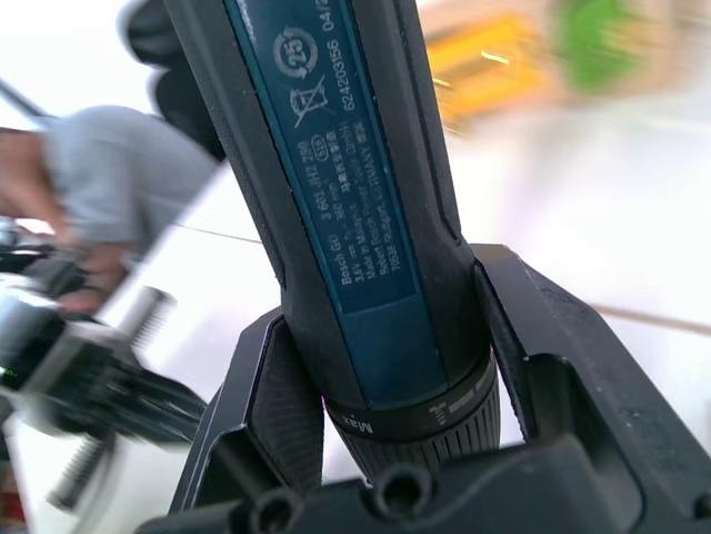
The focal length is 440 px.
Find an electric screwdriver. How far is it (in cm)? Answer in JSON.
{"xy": [319, 91], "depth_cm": 5.8}
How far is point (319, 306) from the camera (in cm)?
6.9
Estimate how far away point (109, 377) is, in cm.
22.1
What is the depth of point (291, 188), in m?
0.06
